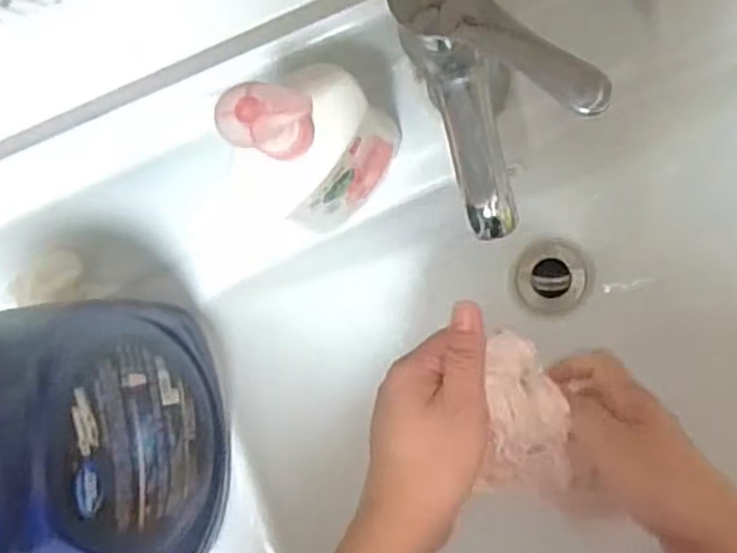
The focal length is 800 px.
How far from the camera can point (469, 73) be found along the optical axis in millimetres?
425

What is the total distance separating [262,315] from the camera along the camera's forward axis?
2.006 ft

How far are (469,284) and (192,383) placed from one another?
25.0cm

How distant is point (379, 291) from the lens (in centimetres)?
65.4

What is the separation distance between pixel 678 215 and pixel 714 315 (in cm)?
8.4

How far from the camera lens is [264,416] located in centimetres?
61.0

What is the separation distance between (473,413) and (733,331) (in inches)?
10.61

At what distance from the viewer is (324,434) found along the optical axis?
2.068 feet

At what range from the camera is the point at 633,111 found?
1.818 feet

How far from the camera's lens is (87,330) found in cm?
45.4

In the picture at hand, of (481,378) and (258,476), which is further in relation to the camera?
(258,476)

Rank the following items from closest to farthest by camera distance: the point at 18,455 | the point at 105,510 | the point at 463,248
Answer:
the point at 18,455 < the point at 105,510 < the point at 463,248

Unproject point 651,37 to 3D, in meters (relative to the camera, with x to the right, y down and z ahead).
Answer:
(0.194, -0.165, 0.523)

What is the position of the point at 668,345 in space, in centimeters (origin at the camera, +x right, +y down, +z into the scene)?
(24.0, 5.6, 62.3)

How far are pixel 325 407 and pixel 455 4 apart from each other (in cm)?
36.1

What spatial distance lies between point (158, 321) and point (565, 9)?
1.095ft

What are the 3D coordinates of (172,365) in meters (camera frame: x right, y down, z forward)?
(-0.117, 0.054, 0.520)

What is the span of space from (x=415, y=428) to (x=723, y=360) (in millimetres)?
297

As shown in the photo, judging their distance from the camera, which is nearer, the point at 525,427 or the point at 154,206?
the point at 525,427

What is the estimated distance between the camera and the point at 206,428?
54.6cm

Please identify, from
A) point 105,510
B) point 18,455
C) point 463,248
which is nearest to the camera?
point 18,455

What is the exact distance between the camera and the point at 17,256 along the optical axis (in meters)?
0.58

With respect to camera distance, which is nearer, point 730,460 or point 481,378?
point 481,378
